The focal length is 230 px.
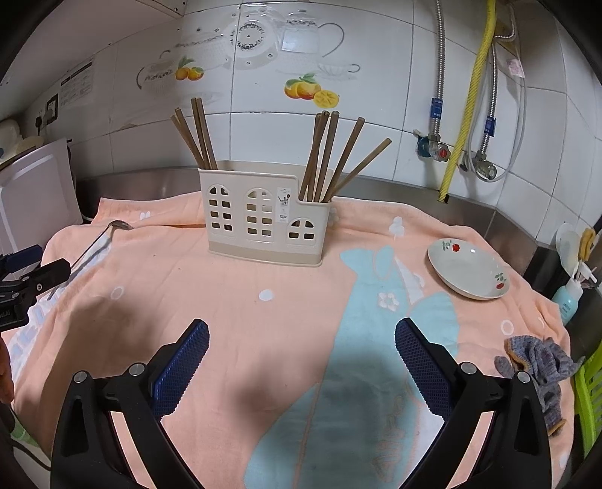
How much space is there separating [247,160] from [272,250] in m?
0.201

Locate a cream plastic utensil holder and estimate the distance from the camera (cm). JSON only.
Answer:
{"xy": [263, 222], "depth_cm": 32.5}

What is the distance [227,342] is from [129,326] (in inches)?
5.30

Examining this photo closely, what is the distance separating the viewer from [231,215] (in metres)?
0.324

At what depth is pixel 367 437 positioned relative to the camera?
0.514 ft

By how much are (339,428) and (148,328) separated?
0.239 metres

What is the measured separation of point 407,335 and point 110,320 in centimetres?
33.1

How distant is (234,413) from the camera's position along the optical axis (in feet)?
0.559

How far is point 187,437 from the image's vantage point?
14.0cm

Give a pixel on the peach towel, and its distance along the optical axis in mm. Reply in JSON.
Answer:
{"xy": [226, 301], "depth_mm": 286}

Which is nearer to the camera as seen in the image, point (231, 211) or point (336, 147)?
point (231, 211)

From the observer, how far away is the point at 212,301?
283mm

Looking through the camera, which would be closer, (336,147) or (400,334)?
(400,334)

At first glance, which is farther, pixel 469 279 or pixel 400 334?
pixel 469 279

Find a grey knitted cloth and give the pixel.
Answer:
[538, 365]

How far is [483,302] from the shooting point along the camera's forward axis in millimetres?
297

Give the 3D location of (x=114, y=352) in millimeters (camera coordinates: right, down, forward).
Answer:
(-218, 113, 189)

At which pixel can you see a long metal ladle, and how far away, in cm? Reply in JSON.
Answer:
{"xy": [120, 223], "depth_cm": 36.3}

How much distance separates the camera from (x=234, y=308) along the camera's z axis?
278mm

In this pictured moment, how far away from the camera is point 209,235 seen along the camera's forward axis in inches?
13.99

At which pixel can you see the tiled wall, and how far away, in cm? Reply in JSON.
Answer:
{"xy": [483, 195], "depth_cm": 42.4}

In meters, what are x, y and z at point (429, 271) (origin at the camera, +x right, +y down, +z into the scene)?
(0.235, 0.028, 0.376)
